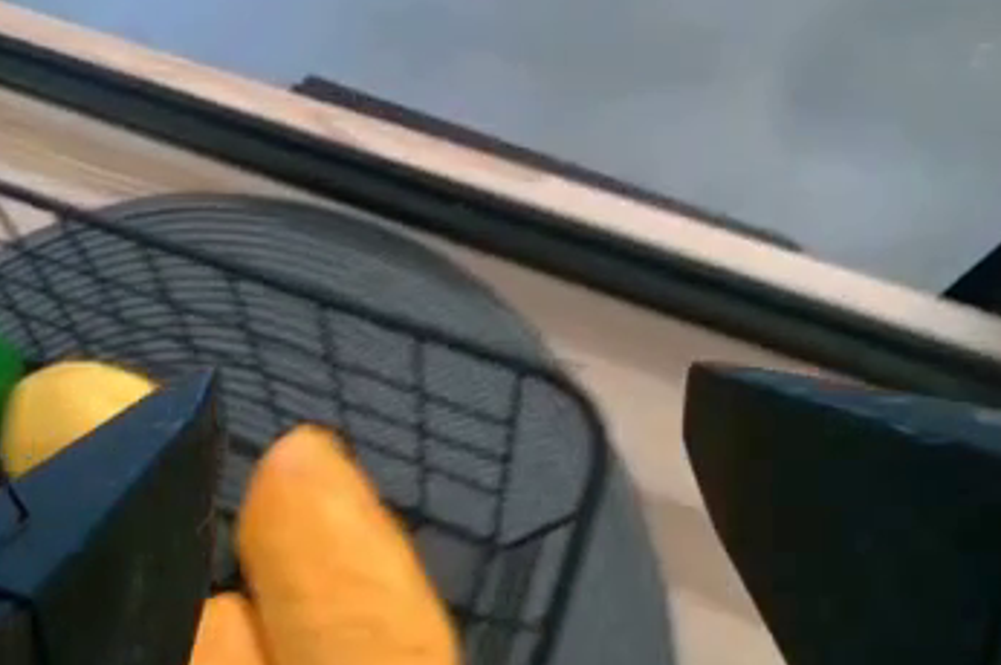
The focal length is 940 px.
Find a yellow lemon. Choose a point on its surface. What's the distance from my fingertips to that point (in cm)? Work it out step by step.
Where the fingertips would meet: pixel (462, 401), depth ≈ 10.9 cm
Yellow lemon: pixel (70, 397), depth ≈ 33.8 cm
Ahead = object depth - fingertip depth = 33.8 - 10.9 = 22.9 cm
Right of the fingertips ≈ -12.0 cm
Down from the fingertips ≈ 3.8 cm
Distance = √(ahead² + right² + down²) = √(22.9² + (-12.0)² + 3.8²) = 26.1 cm
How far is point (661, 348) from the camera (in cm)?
36.9
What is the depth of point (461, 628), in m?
0.332
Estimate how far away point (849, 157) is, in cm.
131.7
